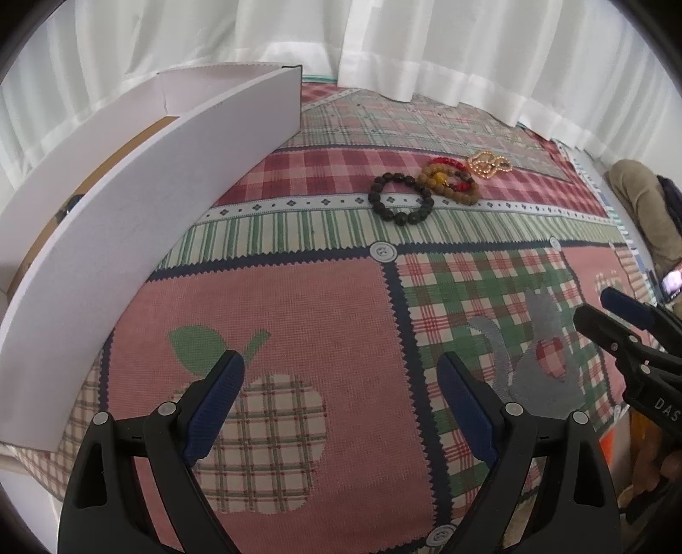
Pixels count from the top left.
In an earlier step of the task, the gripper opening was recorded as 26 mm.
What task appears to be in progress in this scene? Possibly placing beaded bracelets into a box
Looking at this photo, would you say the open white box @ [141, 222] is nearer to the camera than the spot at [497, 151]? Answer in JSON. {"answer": true}
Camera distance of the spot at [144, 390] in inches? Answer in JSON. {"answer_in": 5.5}
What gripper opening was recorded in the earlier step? 26 mm
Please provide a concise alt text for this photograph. Robotic grippers are positioned over a patchwork-patterned cloth with beaded bracelets and an open white box on it.
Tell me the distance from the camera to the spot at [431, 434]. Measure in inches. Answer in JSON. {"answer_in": 5.6}
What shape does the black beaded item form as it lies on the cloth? The black beaded item forms a roughly circular ring.
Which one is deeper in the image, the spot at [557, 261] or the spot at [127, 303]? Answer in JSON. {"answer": "spot at [557, 261]"}
